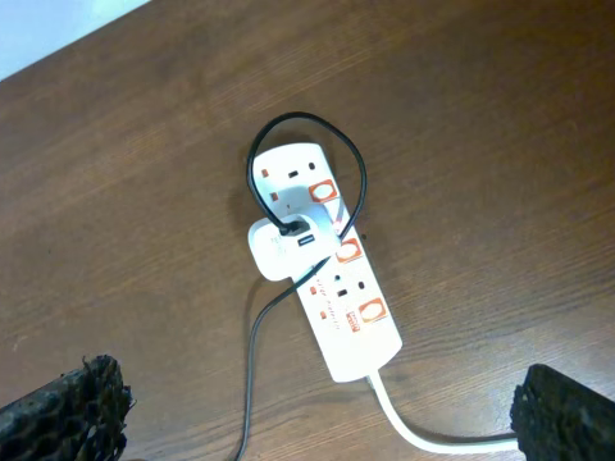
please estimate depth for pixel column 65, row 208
around 16.5in
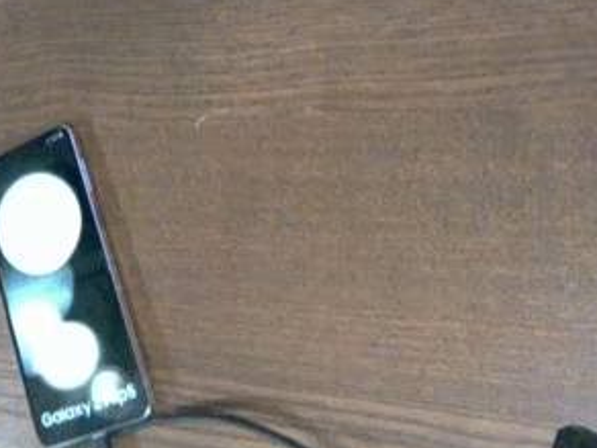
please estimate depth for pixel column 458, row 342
around 12.1in
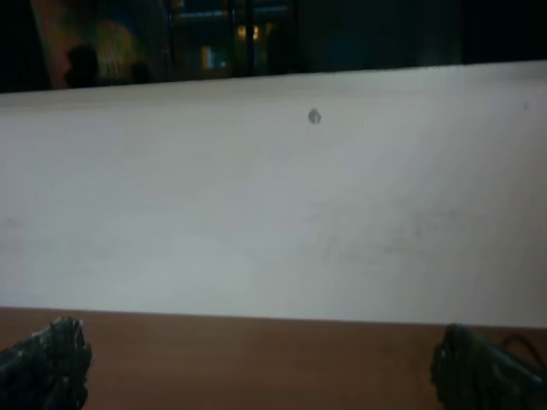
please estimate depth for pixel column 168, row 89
around 21.4in
